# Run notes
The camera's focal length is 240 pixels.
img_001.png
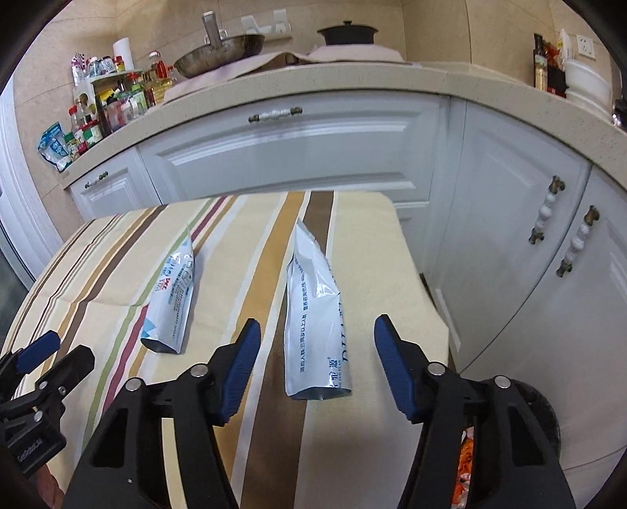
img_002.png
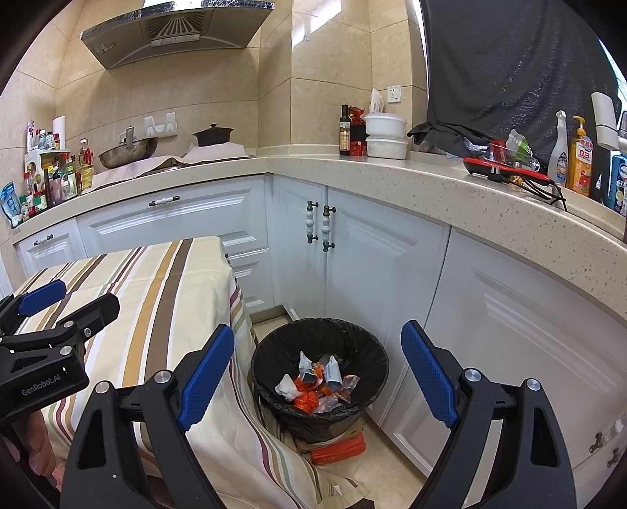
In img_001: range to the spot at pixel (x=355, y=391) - 124mm
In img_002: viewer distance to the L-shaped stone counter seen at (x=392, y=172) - 335mm
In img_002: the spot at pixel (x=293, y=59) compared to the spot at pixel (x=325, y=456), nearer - the spot at pixel (x=325, y=456)
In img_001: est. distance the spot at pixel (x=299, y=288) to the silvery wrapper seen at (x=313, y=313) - 25mm
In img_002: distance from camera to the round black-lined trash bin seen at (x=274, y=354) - 491mm
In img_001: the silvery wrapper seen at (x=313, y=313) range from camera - 143mm
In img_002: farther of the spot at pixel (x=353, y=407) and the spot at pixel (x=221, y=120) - the spot at pixel (x=221, y=120)
